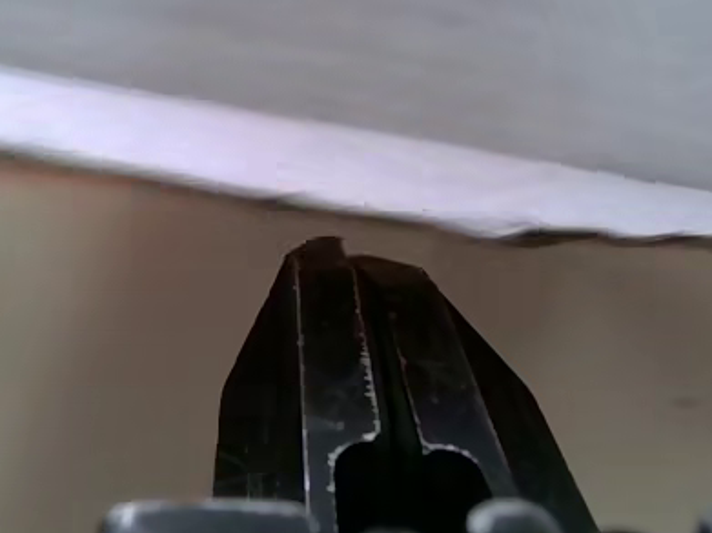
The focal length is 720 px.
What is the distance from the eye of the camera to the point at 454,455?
6.2 cm

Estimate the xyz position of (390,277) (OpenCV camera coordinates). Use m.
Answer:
(0.004, 0.001, 0.082)

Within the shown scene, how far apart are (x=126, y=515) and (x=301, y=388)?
0.066 feet

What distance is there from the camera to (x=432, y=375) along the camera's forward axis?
0.227 feet

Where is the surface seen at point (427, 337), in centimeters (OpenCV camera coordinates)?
(0.7, 0.7, 7.4)

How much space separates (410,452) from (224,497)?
0.053ft

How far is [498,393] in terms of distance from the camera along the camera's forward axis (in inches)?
2.74

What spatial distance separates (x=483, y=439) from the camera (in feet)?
0.209

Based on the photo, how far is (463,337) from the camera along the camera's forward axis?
75 mm

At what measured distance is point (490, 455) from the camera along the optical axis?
6.2cm

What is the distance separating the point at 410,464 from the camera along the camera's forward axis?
63 mm

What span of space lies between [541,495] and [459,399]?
0.011m

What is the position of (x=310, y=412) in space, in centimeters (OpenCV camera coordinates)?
(-0.4, 1.3, 6.3)

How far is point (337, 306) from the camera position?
7.5 cm

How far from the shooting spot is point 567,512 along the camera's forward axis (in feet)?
0.200
